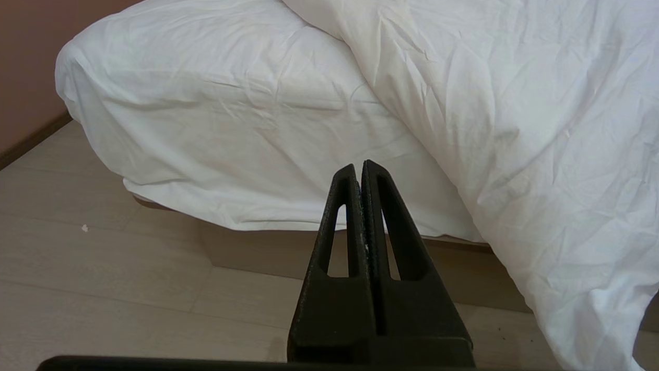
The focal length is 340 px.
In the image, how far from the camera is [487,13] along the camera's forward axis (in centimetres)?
40.8

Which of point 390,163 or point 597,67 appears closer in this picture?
point 597,67

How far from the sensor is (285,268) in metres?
0.822

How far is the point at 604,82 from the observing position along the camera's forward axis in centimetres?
33.7

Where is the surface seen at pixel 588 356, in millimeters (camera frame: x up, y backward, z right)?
(-158, -311, 239)

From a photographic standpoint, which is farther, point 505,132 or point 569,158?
point 505,132

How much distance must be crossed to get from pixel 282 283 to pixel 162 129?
46.4 cm

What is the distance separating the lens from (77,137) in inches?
50.51

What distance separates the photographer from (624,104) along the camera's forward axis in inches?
12.81

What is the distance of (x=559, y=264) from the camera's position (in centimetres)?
31.9

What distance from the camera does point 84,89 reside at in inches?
21.23

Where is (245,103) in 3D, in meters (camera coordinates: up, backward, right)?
(0.118, -0.492, -0.122)

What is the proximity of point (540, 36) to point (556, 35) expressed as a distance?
1.6 cm

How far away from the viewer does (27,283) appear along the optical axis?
831mm

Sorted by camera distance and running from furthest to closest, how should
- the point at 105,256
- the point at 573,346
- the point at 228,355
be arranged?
the point at 105,256
the point at 228,355
the point at 573,346

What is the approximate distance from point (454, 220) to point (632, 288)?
0.243m

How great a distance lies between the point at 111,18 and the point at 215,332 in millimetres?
642

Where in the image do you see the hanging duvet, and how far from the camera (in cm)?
[517,102], 35.6 cm
